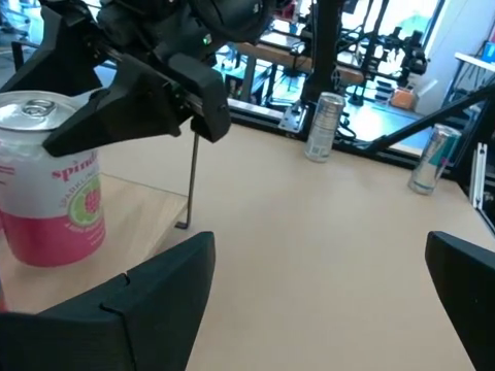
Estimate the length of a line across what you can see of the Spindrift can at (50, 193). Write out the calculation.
Physical size ≈ 12.7 cm
Edges: (17, 92), (73, 260)
Size in the image = sqrt((73 - 17)^2 + (260 - 92)^2) = 177 px
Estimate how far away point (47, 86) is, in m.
0.245
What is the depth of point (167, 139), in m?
0.654
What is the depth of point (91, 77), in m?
0.265
